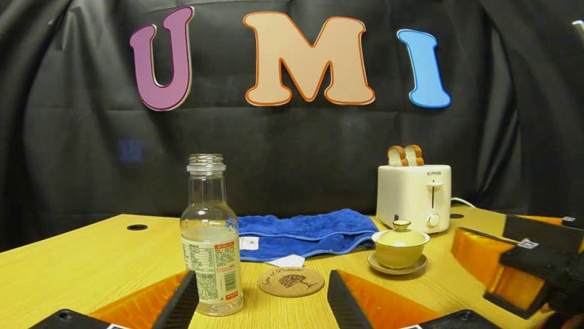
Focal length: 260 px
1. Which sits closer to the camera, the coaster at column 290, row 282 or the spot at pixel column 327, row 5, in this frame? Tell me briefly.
Closer: the coaster at column 290, row 282
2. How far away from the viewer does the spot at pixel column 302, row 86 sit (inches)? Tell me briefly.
26.0 inches from the camera.
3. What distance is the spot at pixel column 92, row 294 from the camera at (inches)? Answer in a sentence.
It's about 8.7 inches away.
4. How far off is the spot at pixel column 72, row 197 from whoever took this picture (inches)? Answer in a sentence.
I'd say 23.3 inches.
